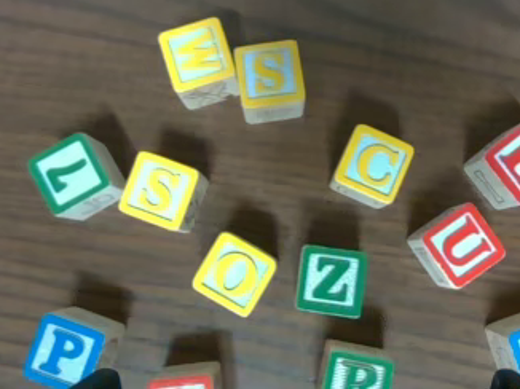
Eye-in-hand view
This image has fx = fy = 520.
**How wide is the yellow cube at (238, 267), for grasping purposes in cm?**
3.0

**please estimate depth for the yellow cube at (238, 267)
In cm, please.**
23.5

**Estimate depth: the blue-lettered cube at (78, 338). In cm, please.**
23.1

